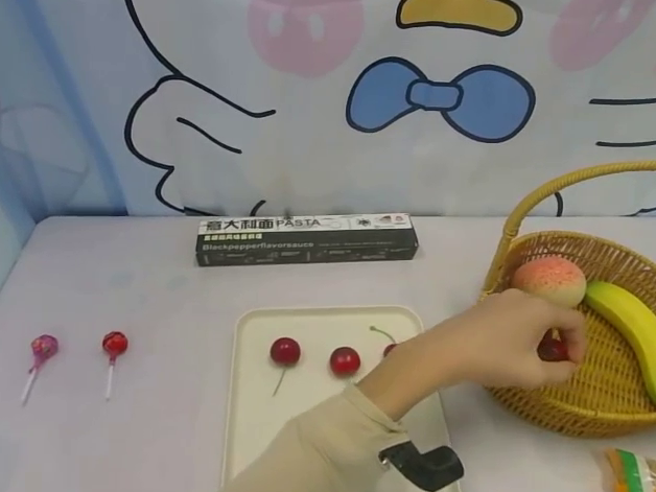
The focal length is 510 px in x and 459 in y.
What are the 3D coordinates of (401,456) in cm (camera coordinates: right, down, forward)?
(5.3, 16.9, 37.4)

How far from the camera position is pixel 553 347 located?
44.3cm

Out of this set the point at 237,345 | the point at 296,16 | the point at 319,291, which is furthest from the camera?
the point at 319,291

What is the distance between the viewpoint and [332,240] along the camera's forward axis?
0.65 meters

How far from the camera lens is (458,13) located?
51.5 centimetres

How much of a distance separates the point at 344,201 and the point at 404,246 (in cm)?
12.0

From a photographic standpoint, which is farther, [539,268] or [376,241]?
[376,241]

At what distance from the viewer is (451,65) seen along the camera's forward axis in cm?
56.0

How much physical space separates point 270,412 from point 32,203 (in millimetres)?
460

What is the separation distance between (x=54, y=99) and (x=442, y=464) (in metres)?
0.57

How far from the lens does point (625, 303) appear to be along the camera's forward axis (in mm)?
587

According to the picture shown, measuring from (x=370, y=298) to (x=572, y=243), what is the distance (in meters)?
0.26

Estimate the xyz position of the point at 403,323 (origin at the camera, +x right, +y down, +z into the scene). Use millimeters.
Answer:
(88, 100, 596)

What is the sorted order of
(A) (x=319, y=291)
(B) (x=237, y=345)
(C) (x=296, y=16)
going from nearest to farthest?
(C) (x=296, y=16), (B) (x=237, y=345), (A) (x=319, y=291)

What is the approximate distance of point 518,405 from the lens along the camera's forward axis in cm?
51.5

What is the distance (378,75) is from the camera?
1.839ft

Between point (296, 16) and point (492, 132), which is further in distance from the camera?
point (492, 132)

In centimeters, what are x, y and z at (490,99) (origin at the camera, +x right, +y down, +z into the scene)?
(18.5, -18.4, 57.3)

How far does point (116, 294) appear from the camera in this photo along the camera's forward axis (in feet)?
2.02

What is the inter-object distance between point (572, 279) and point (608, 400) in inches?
5.56

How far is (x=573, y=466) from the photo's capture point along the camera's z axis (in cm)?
50.4

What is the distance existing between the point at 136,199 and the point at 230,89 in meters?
0.23
